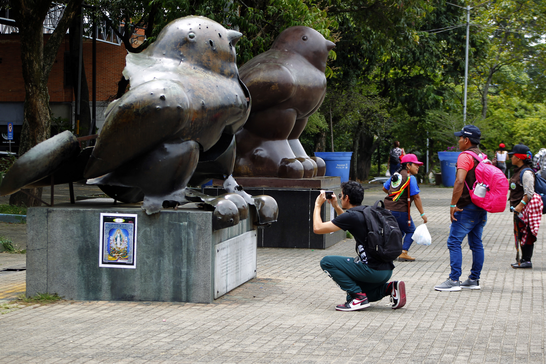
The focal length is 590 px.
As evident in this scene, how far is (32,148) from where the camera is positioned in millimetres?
5523

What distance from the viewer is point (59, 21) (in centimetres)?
1411

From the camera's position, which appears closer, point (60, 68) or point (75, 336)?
point (75, 336)

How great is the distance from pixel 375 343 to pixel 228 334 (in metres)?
1.19

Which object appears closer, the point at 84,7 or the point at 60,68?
the point at 84,7

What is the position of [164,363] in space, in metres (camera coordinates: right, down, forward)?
(-0.75, 1.26, 4.10)

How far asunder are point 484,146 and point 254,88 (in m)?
22.3

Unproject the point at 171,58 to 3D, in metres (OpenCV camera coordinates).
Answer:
(-1.05, -1.27, 6.09)

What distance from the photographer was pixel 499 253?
9891mm

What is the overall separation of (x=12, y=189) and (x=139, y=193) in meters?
1.42

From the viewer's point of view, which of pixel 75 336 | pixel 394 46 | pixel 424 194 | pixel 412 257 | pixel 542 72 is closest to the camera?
pixel 75 336

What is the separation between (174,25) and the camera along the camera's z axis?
20.5ft

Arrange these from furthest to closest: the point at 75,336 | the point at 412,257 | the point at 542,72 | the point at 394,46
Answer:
the point at 542,72
the point at 394,46
the point at 412,257
the point at 75,336

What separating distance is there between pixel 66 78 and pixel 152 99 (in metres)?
30.0

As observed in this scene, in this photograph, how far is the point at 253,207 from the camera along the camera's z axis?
7.13 meters

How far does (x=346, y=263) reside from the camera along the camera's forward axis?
18.8 feet

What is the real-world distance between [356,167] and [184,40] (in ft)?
74.0

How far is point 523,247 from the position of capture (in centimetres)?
844

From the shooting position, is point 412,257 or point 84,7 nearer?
point 412,257

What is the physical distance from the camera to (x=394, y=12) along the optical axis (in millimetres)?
13656

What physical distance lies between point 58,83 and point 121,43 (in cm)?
422

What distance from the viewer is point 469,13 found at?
79.7 feet

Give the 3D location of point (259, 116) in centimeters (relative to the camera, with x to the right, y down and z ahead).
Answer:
(-22, -108, 981)
